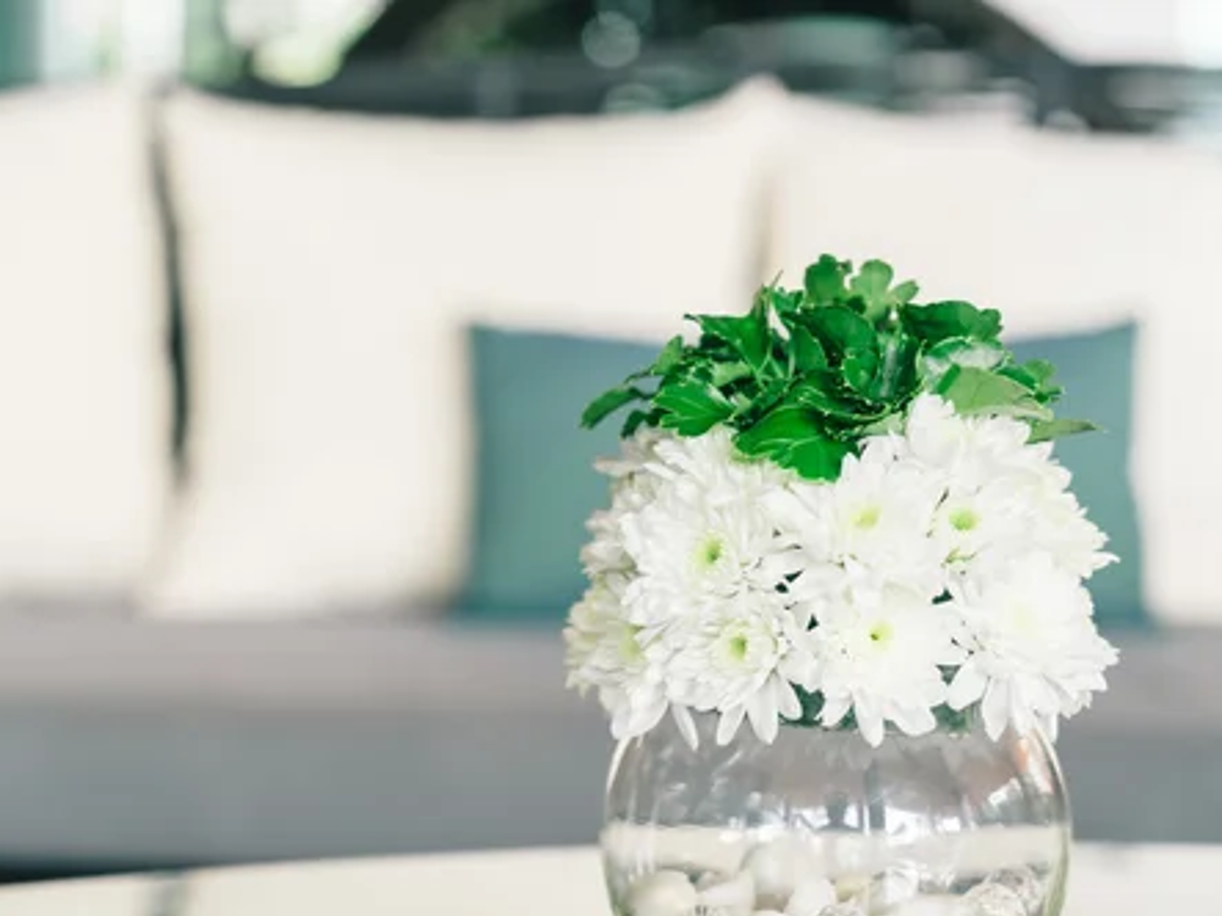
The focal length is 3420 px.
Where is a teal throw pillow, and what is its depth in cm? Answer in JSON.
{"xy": [566, 475], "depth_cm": 237.6}
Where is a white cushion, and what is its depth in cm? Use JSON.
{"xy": [398, 307], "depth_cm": 254.0}
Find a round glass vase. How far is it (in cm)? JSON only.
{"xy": [834, 873], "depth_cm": 121.6}
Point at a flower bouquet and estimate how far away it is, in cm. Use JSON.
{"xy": [837, 655], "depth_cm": 119.4}
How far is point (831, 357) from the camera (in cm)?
122.9
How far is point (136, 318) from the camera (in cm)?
260.2
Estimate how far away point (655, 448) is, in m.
1.259
